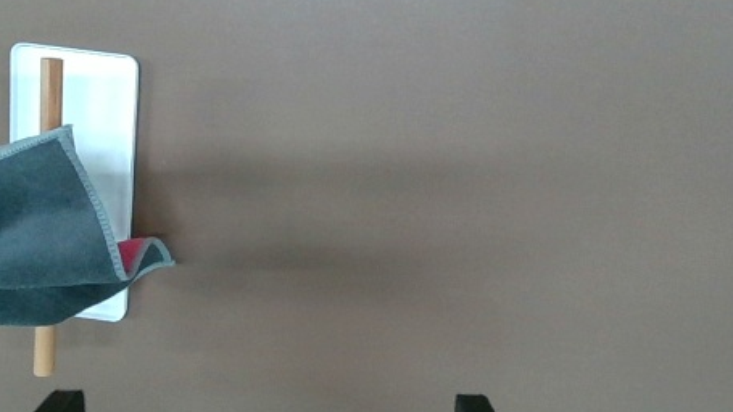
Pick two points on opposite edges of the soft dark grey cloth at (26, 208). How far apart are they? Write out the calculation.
True size ≈ 13.3 cm
Opposite edges: (18, 141), (40, 323)
Apparent size = √((40 - 18)² + (323 - 141)²) = 183 px
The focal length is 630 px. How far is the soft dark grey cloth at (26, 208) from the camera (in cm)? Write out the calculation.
Distance = focal length · true size / apparent size = 630 · 13.3 / 183 = 45.8 cm
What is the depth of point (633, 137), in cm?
52.5
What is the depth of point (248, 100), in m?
0.530
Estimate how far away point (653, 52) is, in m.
0.509
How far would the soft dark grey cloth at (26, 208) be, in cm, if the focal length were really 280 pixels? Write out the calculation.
Distance = focal length · true size / apparent size = 280 · 13.3 / 183 = 20.3 cm
